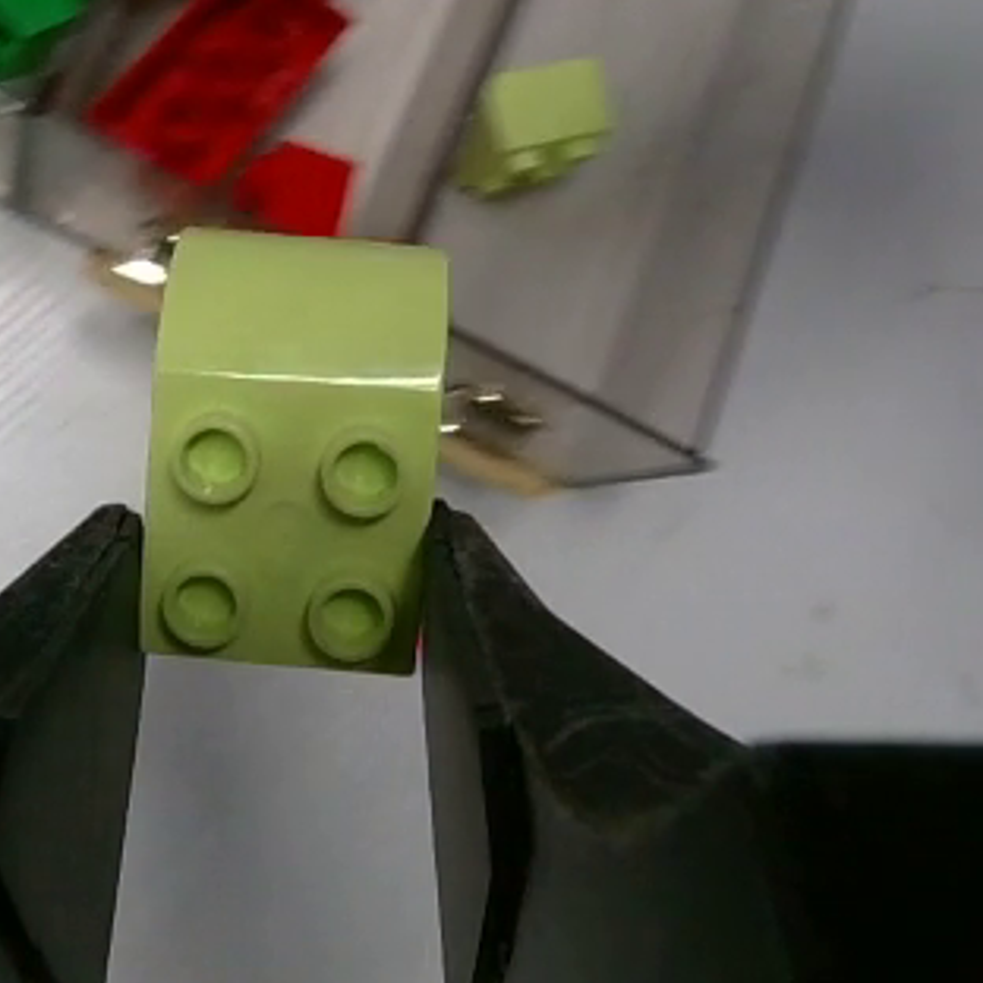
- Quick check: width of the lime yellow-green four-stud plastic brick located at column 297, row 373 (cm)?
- 3.3 centimetres
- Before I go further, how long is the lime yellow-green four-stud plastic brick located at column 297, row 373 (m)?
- 0.050 metres
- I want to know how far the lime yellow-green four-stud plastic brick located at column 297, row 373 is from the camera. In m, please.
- 0.138 metres
